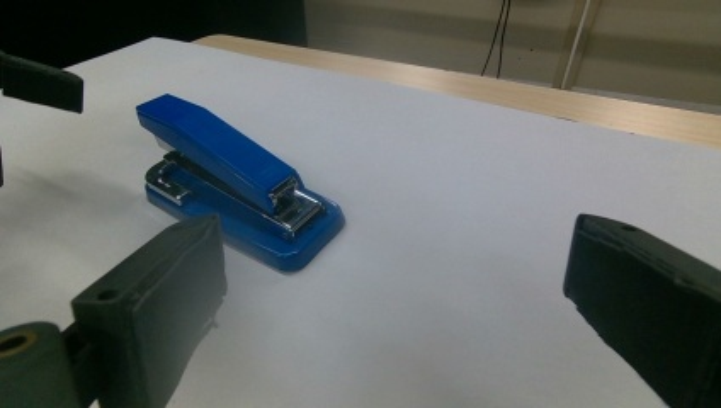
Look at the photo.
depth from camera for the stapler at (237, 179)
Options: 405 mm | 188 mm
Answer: 188 mm
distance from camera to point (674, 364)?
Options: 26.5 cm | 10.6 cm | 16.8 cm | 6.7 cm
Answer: 6.7 cm
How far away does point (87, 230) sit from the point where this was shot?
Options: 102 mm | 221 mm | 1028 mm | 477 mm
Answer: 221 mm
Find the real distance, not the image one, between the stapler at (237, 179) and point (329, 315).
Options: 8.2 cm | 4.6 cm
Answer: 8.2 cm
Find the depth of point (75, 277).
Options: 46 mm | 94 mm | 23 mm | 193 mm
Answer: 193 mm
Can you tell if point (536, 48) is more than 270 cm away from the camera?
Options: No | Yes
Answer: No
